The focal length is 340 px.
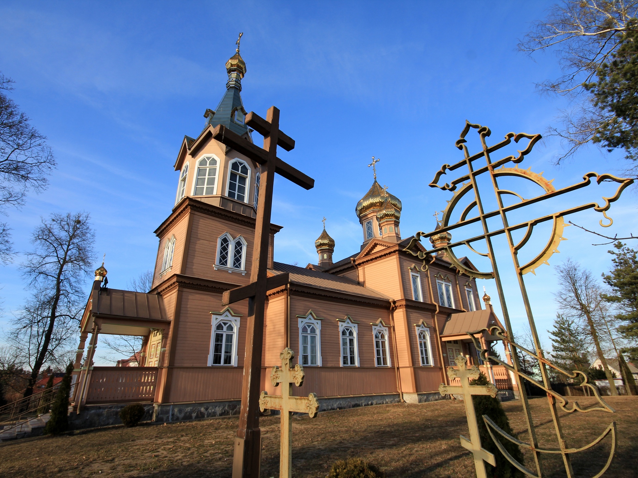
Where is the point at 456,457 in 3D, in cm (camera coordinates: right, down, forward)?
(244, 389, 618)

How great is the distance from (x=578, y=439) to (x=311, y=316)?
9.57 metres

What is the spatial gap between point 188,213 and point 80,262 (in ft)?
41.8

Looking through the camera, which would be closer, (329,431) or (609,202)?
(609,202)

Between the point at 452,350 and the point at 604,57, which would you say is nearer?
the point at 604,57

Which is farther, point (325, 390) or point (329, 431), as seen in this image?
point (325, 390)

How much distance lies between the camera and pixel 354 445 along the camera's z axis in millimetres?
7384

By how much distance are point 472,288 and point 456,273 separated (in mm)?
3951

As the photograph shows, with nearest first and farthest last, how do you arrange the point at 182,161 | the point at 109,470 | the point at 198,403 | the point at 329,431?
the point at 109,470
the point at 329,431
the point at 198,403
the point at 182,161

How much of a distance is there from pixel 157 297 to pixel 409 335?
1198 centimetres

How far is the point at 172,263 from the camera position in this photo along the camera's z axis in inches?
549

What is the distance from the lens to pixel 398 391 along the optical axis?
16784 mm

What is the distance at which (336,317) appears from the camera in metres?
15.8

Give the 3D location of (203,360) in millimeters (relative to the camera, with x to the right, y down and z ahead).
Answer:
(-4188, 4399, 12309)

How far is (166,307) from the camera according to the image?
1296 cm

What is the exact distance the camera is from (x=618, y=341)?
81.0 ft

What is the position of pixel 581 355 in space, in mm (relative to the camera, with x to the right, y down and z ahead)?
(22890, 10202, 30529)

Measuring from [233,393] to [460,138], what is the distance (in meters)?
12.1

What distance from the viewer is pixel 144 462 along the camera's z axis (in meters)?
6.57

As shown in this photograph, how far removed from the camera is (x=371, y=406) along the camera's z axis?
49.7 ft

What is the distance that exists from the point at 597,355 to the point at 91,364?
111 feet

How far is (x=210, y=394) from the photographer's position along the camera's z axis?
39.6 feet

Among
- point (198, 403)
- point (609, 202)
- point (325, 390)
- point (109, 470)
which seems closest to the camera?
point (609, 202)
